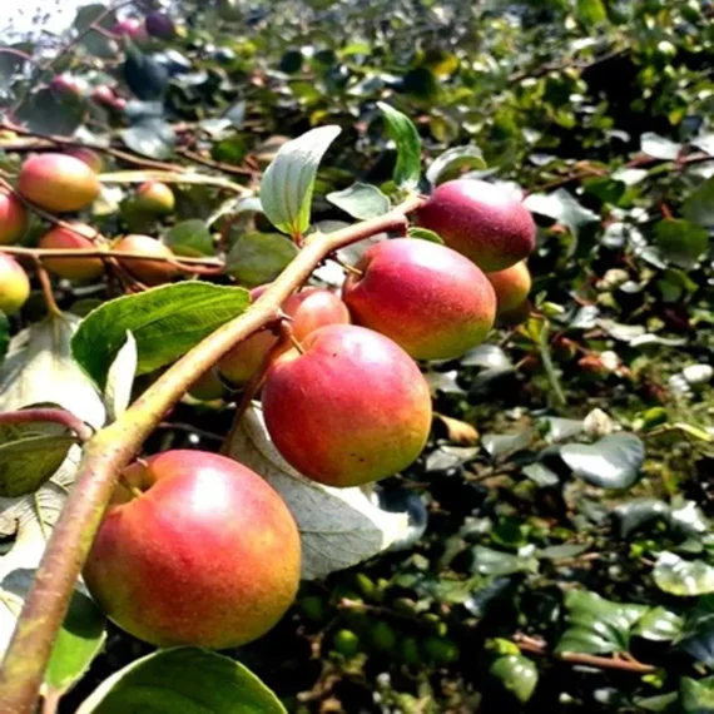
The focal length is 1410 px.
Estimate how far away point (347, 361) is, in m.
0.304
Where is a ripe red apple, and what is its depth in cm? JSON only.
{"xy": [194, 551], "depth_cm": 26.4}
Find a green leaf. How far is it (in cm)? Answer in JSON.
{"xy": [184, 688], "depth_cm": 26.0}
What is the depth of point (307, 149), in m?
0.348
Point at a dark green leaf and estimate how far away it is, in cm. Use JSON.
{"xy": [154, 325], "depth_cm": 30.2}
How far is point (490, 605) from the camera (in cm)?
57.8
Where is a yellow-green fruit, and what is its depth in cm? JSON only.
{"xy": [58, 182], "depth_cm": 53.3}
